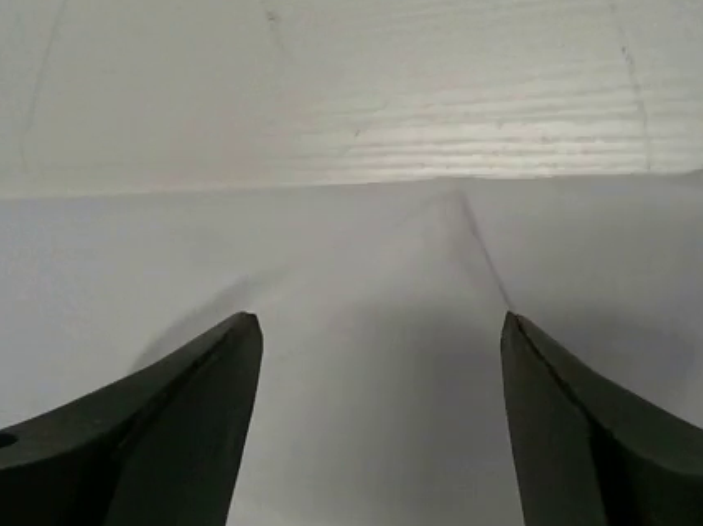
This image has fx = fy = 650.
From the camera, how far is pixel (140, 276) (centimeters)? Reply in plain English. The distance between the lens and pixel (140, 276) is 27.4 centimeters.
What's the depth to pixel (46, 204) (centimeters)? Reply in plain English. Pixel (46, 204) sits 28.7 centimeters from the camera.
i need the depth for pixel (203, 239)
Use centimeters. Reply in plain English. Looking through the camera, pixel (203, 239) is about 26.2 centimeters away.
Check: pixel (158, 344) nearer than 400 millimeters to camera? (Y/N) Y
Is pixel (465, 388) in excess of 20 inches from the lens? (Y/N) N
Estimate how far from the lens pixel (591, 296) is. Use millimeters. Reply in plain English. Pixel (591, 296) sits 213 millimeters from the camera.
